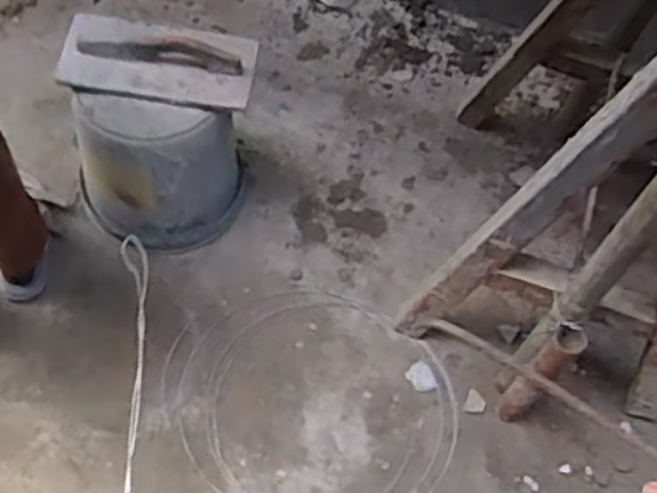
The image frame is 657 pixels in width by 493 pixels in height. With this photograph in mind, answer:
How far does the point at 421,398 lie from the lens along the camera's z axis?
4.860 ft

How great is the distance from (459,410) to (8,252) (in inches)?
32.96

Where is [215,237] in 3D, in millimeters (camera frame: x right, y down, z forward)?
(-213, -16, 1564)

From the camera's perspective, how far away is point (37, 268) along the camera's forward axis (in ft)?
4.761

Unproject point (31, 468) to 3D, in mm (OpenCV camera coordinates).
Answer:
(-485, 364, 1331)

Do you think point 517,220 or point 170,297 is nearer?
point 517,220

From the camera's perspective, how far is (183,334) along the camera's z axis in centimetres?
148.1

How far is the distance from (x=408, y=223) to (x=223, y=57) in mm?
518

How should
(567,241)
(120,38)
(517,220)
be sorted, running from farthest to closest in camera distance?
(567,241)
(120,38)
(517,220)

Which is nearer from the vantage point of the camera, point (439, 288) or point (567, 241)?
point (439, 288)

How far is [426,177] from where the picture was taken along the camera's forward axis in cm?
174.0

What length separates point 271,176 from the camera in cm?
168.4

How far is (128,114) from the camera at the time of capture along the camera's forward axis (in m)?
1.333

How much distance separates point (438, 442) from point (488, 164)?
63.7 cm

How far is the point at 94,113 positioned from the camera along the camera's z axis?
1330 millimetres

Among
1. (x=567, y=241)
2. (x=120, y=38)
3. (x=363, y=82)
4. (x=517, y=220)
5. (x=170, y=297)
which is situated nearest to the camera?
(x=517, y=220)

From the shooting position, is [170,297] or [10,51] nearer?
[170,297]

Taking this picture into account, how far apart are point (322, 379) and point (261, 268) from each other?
0.252 metres

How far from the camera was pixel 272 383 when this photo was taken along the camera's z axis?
1.456 metres

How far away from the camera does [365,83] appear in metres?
1.870

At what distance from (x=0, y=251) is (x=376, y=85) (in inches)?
35.09

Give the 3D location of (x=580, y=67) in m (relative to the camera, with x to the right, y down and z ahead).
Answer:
(0.491, -0.350, 1.652)

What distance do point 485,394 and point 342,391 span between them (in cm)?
25.9
